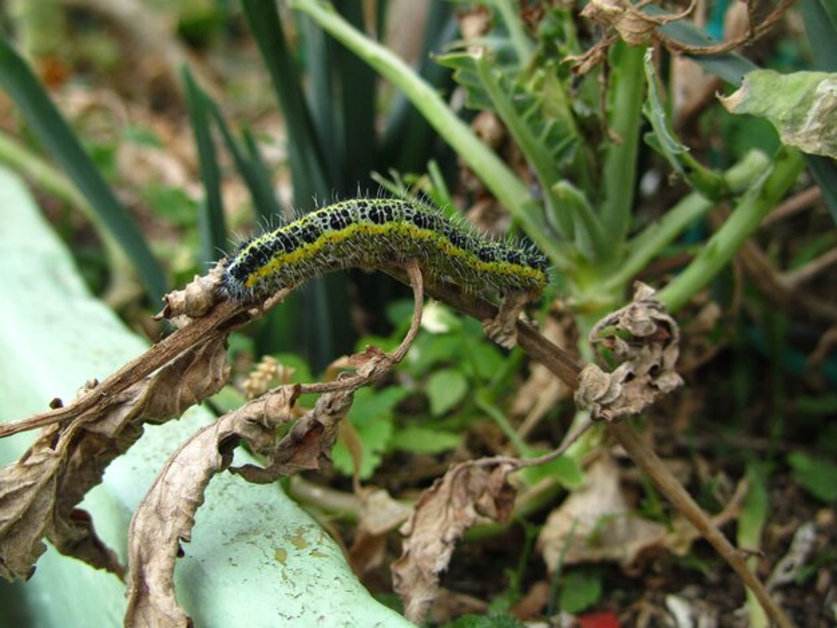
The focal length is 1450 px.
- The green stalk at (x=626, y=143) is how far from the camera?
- From the lens, the green stalk at (x=626, y=143) is about 209 millimeters away.
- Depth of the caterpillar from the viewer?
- From where the picture was taken, the caterpillar is about 184 millimeters away.
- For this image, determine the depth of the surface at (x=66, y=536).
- The surface at (x=66, y=536) appears at a camera distance of 186 millimeters.
